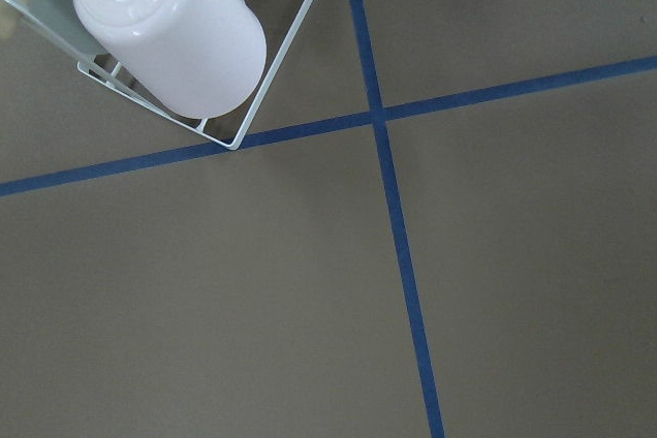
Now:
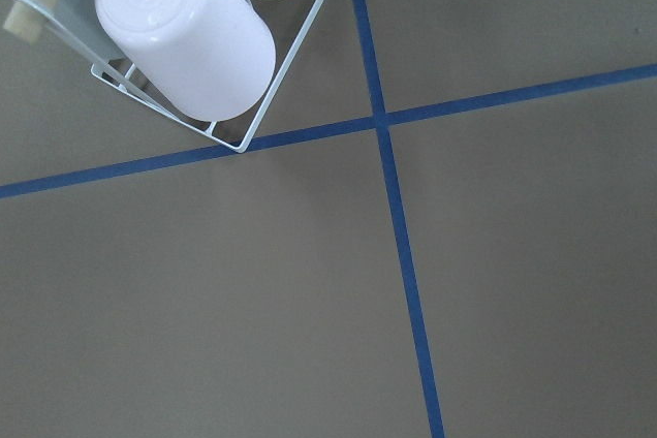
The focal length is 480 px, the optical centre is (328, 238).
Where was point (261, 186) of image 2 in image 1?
[255, 184]
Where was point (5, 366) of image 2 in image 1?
out of view
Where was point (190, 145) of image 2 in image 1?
[181, 142]
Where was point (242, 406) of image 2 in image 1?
[237, 410]
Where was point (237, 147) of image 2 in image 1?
[229, 144]
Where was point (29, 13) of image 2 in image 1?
[2, 8]
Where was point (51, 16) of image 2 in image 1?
[25, 10]
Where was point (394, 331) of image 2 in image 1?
[392, 332]
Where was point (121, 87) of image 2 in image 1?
[108, 84]
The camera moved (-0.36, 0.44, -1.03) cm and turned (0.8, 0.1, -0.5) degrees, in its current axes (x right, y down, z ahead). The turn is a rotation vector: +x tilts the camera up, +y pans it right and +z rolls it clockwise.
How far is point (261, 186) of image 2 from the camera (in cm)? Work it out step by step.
Same point in image 1: (255, 184)
Lens distortion: small
Without the rotation = (255, 184) rotated by (-0.8, -0.1, 0.5) degrees = (255, 190)
Disparity in x = 255 - 261 = -6 px, too small to triangulate
Depth: about 37.7 cm
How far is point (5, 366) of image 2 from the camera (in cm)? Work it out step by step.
Same point in image 1: out of view, so can't triangulate
Depth: about 38.3 cm
